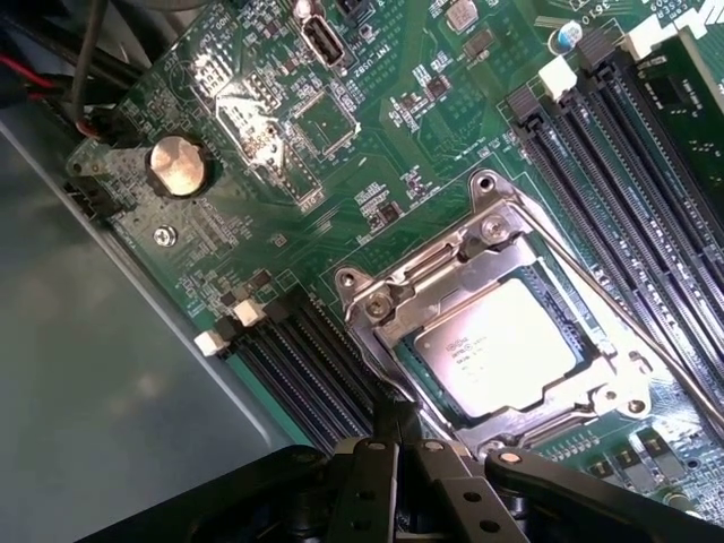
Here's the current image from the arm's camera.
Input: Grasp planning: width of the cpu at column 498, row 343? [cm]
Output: ~4.2 cm
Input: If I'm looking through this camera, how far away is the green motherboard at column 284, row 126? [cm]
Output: ~14.5 cm
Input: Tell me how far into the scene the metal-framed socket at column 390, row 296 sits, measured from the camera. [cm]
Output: ~15.2 cm
